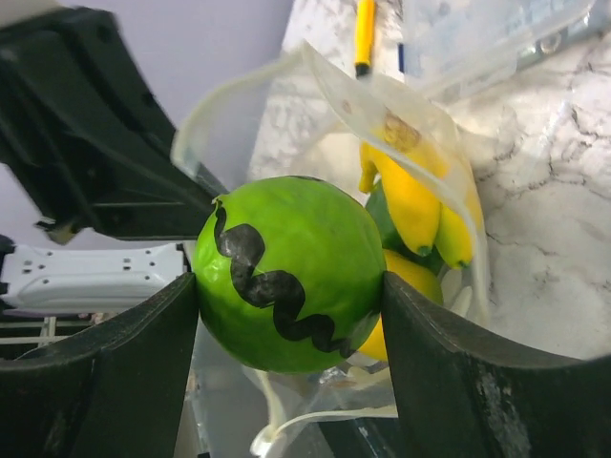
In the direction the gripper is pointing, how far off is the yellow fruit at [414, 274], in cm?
~5.9cm
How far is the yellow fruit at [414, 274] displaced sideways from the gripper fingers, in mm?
78mm right
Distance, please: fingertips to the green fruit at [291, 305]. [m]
~0.027m
